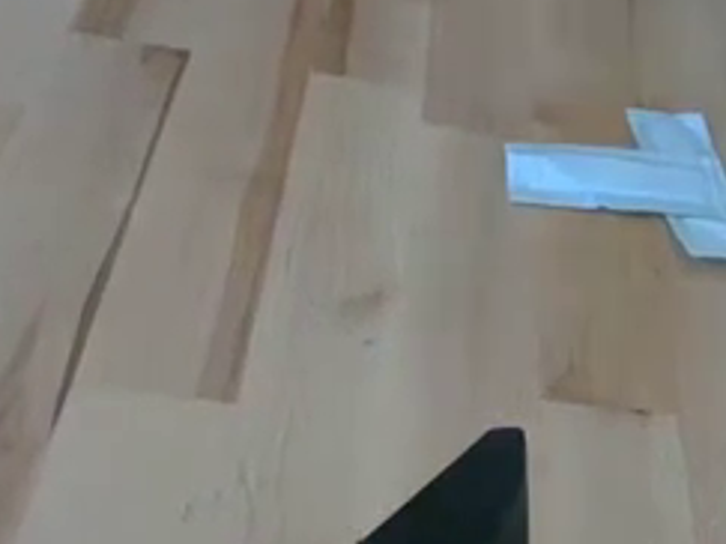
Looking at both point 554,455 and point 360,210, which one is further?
point 360,210

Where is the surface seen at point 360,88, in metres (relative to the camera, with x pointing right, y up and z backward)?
(0.001, 0.070, -0.381)

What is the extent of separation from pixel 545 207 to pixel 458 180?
0.033 m

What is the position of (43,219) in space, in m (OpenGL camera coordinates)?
(-0.095, 0.015, -0.320)

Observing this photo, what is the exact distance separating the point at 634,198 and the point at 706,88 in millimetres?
92

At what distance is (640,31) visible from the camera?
1.417ft

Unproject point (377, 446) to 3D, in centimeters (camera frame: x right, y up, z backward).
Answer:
(0.5, -4.9, -27.3)

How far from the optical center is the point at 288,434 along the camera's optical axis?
0.899 feet

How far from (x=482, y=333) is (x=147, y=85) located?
15.5cm

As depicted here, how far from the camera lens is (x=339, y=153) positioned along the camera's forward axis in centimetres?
35.5

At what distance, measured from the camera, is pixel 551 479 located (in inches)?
10.60

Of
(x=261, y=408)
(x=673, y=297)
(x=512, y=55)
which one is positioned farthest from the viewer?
(x=512, y=55)

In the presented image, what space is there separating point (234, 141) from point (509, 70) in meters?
0.121

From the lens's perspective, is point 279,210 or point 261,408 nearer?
point 261,408

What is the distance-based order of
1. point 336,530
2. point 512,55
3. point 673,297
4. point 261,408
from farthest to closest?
1. point 512,55
2. point 673,297
3. point 261,408
4. point 336,530

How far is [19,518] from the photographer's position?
253 mm

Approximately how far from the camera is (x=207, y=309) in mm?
301

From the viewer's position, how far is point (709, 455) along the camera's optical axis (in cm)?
27.8

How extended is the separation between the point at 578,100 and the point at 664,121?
0.121 feet

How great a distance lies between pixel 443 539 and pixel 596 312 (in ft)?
0.806

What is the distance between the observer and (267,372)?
0.944 ft

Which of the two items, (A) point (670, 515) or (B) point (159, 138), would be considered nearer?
(A) point (670, 515)

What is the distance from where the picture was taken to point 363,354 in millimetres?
294
